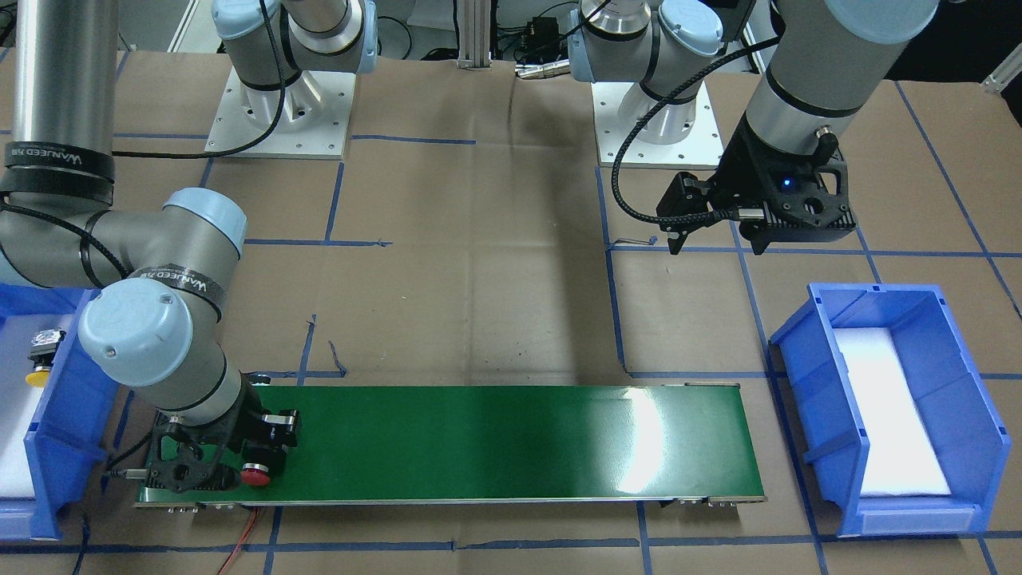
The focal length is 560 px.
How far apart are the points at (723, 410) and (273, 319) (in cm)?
69.6
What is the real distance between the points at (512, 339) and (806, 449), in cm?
46.5
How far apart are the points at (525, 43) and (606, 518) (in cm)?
201.2
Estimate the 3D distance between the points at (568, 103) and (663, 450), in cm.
72.8
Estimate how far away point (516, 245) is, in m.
0.982
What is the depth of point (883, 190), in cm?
109.2
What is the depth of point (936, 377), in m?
0.799
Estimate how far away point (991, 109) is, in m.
1.219
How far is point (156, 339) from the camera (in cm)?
42.8
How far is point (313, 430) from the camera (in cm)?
73.6
